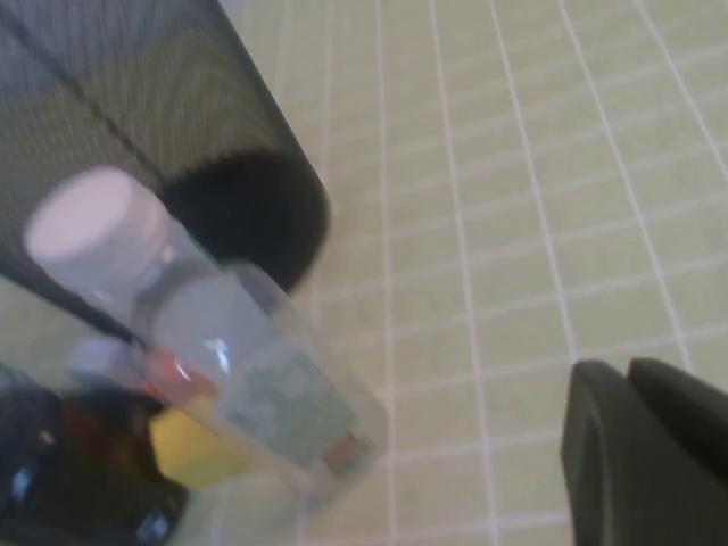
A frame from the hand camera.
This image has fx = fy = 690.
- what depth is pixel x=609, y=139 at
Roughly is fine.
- 39 cm
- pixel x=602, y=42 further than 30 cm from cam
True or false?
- True
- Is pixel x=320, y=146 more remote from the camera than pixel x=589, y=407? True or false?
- True
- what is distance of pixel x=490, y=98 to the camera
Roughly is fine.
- 43 cm
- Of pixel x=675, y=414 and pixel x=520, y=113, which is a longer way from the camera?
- Pixel x=520, y=113
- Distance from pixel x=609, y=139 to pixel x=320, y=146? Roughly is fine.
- 18 cm
